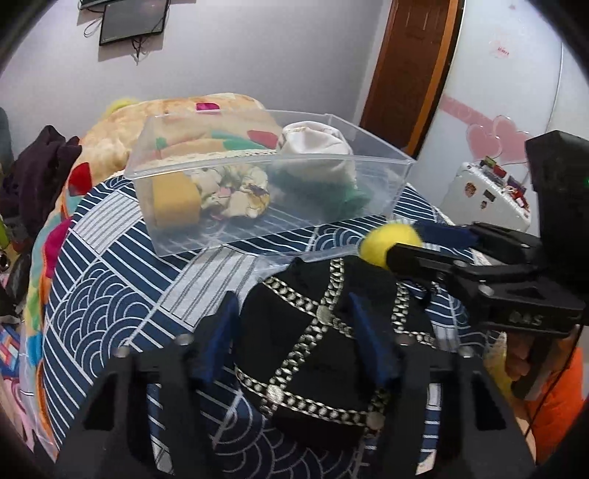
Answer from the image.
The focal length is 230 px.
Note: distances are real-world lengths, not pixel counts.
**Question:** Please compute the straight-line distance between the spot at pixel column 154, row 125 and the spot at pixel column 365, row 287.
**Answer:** ~264 mm

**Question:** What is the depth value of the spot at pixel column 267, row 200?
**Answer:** ~162 mm

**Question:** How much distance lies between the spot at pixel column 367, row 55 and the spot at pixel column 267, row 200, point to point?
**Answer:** ~2372 mm

